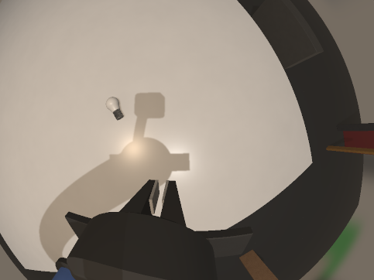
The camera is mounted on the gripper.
Work out which of the bulb near (115, 107) and pixel (285, 256) is closer to the camera. Use a full sentence.
When the bulb near (115, 107) and pixel (285, 256) are compared by distance to the camera, the closer is the bulb near (115, 107).
Estimate the real-world distance between the bulb near (115, 107) and pixel (285, 122). I need it in cm. Use a full sentence.
The bulb near (115, 107) and pixel (285, 122) are 29.5cm apart.
How much more remote from the camera is pixel (333, 153) than pixel (212, 52)? I need it in cm. Use a full sentence.
The depth of pixel (333, 153) exceeds that of pixel (212, 52) by 127.2cm.
What depth would a depth sensor at the camera report for pixel (213, 35)? I need it in cm. Use a full sentence.
The z-distance from the camera to pixel (213, 35) is 21.4cm.
Looking at this photo, would you say pixel (143, 144) is nearer to the camera than pixel (285, 122)? Yes or no?
yes
Estimate the distance between the camera and pixel (51, 115). I need it in cm. Use a full sentence.
Pixel (51, 115) appears at a camera distance of 17.4cm.
Pixel (333, 153) to pixel (51, 115), how far? I need it in cm. Tell me briefly.
Straight-line distance, pixel (333, 153) to pixel (51, 115): 285.9cm.
